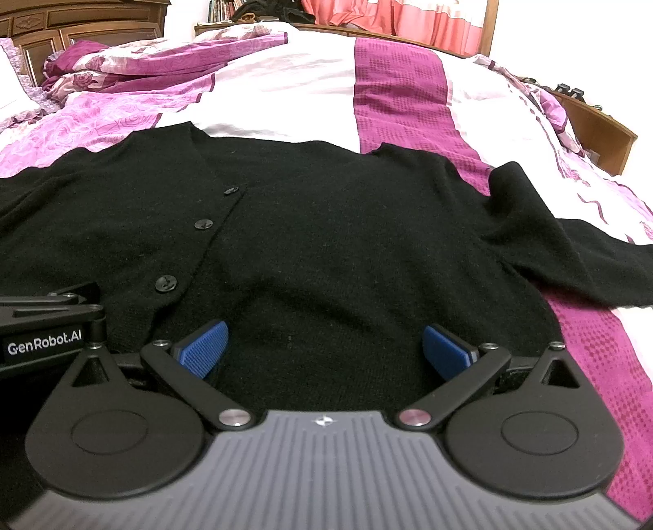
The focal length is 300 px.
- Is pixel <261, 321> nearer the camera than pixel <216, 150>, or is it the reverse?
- That would be pixel <261, 321>.
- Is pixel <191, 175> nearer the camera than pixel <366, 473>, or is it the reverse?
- That would be pixel <366, 473>.
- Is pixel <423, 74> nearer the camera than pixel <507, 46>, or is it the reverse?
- That would be pixel <423, 74>.
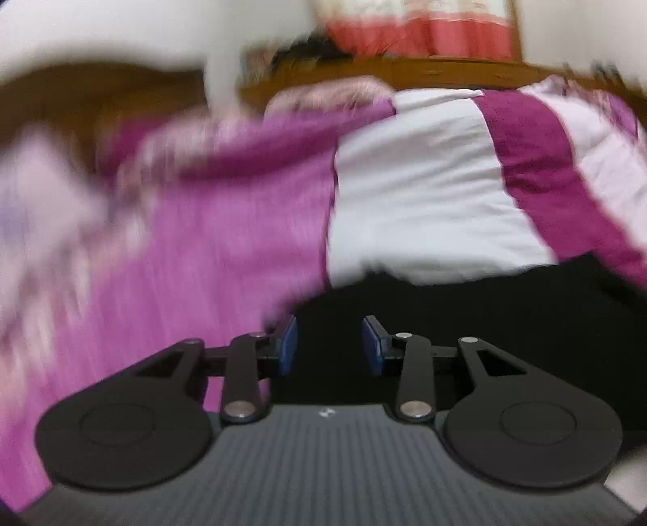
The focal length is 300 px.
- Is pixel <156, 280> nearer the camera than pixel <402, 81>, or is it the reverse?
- That would be pixel <156, 280>.
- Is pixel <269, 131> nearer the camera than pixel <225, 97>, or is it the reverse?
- That would be pixel <269, 131>.
